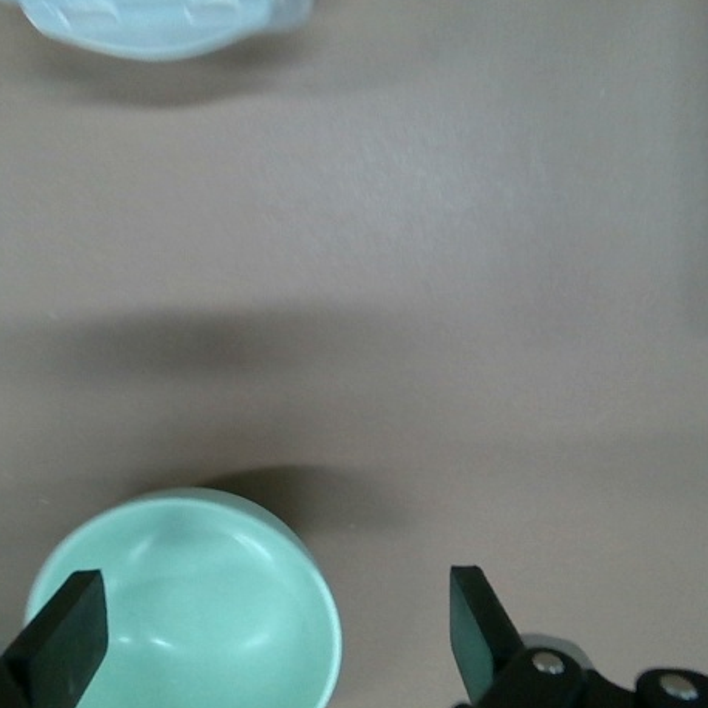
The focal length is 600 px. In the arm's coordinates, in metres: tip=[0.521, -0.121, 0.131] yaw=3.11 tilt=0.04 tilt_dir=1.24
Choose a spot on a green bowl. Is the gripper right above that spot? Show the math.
Green bowl: at (190, 631)
Going straight down, the gripper lands at: (295, 447)
Error right in the picture: about -0.053 m
Error up in the picture: about -0.093 m
Picture right, in the arm's axes = (cos(yaw), sin(yaw)) = (cos(3.11), sin(3.11)) = (-1.000, 0.032)
Picture up, in the arm's axes = (-sin(yaw), cos(yaw)) = (-0.032, -1.000)
Move = error right * picture right + error up * picture up = -0.053 * (-1.000, 0.032) + (-0.093) * (-0.032, -1.000) = (0.056, 0.091) m
Target = tip + move = (0.521, -0.121) + (0.056, 0.091) = (0.577, -0.030) m
Distance to move = sqrt(0.056^2 + 0.091^2) = 0.107 m
Lined up (within 0.02 m)? 0.107 >= 0.02, so no
